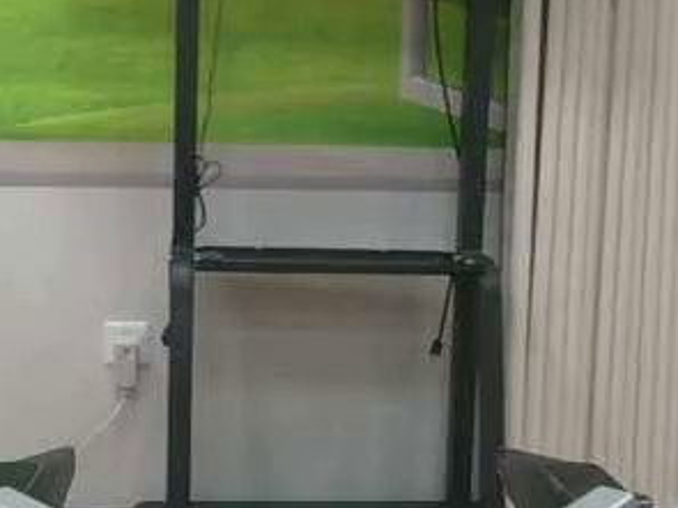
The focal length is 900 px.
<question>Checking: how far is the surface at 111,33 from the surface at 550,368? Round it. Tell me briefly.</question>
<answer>distance from the surface at 111,33 to the surface at 550,368 is roughly 1.0 m</answer>
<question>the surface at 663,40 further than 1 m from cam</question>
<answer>Yes.</answer>
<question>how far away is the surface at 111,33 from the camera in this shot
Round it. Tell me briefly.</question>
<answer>Looking through the camera, the surface at 111,33 is about 1.6 m away.</answer>
